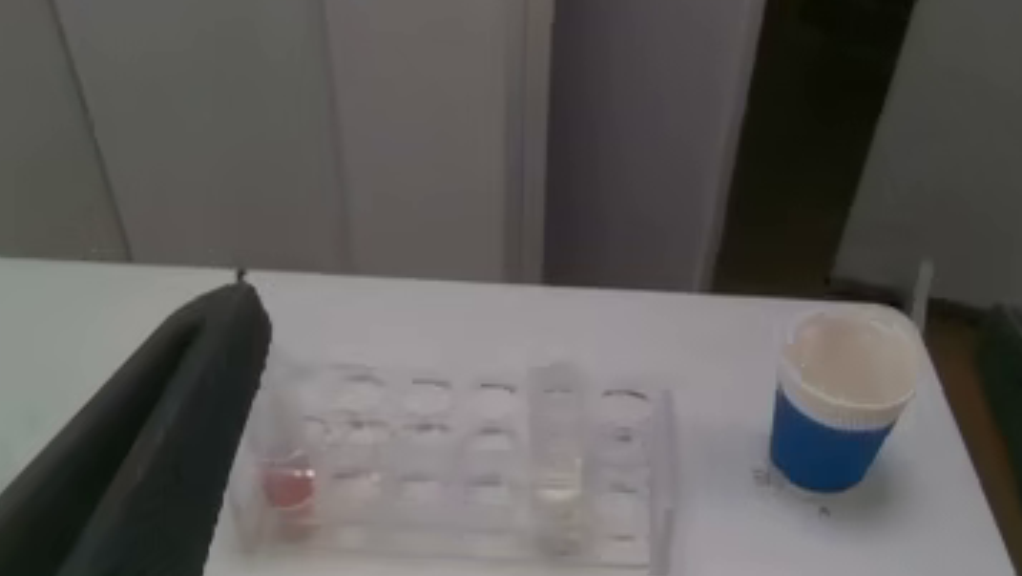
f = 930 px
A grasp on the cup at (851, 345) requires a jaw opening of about 2.6 inches.
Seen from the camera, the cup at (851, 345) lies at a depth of 20.7 inches.
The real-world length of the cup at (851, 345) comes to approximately 4.3 inches.
